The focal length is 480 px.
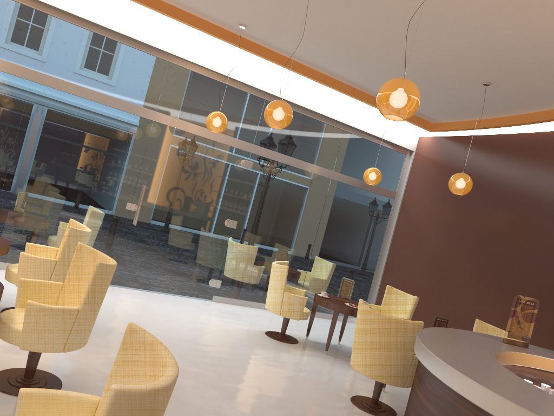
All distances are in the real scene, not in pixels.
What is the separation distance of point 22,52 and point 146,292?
12.1 feet

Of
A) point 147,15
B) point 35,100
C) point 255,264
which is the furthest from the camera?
point 255,264

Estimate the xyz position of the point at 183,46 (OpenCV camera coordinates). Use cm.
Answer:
(-137, -237, 703)

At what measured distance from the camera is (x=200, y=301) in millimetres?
7597

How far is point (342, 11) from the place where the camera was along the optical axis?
17.4 feet

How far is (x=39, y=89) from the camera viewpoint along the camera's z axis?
6.32m

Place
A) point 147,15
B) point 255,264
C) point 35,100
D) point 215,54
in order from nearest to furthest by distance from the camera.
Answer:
point 35,100 → point 147,15 → point 215,54 → point 255,264

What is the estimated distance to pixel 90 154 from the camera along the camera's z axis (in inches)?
263

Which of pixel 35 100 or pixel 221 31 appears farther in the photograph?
pixel 221 31

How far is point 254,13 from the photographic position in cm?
601

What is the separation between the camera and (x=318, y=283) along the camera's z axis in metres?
8.73

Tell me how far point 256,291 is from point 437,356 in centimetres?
560

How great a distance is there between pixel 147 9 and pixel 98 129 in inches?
69.8

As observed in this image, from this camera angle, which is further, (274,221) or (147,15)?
(274,221)

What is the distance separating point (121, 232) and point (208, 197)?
140 cm

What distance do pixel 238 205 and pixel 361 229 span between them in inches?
101

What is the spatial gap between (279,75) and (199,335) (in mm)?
4335

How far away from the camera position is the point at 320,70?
24.7ft

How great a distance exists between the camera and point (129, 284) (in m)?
7.15

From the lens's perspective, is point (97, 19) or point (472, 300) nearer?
point (97, 19)

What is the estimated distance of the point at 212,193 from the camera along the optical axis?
7.59m

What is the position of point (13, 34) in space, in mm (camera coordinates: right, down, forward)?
(-3354, -2210, 6115)

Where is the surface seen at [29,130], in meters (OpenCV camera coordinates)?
(-3.26, -1.02, 6.32)
